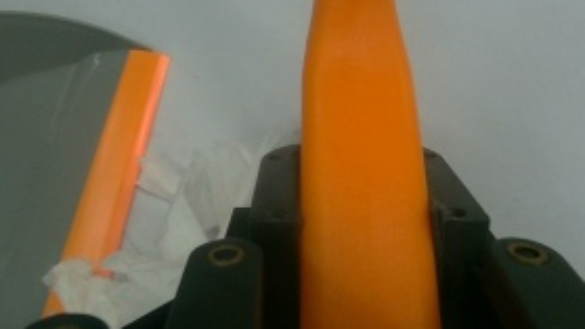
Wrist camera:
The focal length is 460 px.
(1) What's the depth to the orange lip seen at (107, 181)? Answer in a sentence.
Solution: The camera is separated from the orange lip seen at (107, 181) by 0.176 meters.
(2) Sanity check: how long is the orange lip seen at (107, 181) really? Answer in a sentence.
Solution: End to end, the orange lip seen at (107, 181) spans about 0.091 meters.
